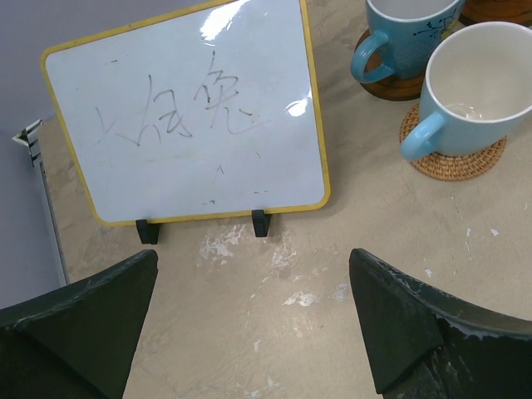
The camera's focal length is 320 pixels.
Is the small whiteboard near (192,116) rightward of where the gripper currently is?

no

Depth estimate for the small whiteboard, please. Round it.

13 in

